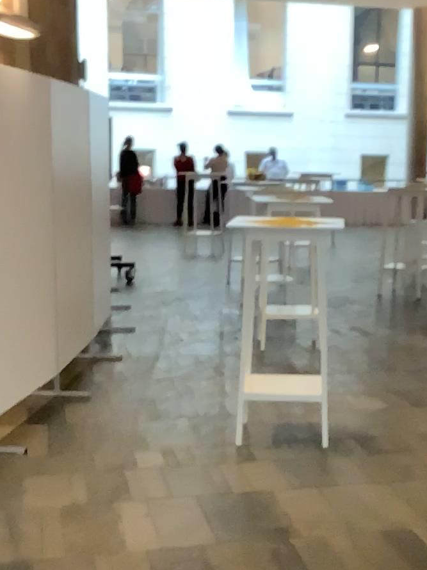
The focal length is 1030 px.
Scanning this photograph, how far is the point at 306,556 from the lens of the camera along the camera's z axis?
12.8 feet

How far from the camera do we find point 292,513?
4.37 metres

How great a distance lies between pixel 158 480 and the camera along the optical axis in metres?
4.82

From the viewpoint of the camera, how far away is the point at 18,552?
3989 millimetres

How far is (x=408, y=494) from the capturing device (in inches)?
181
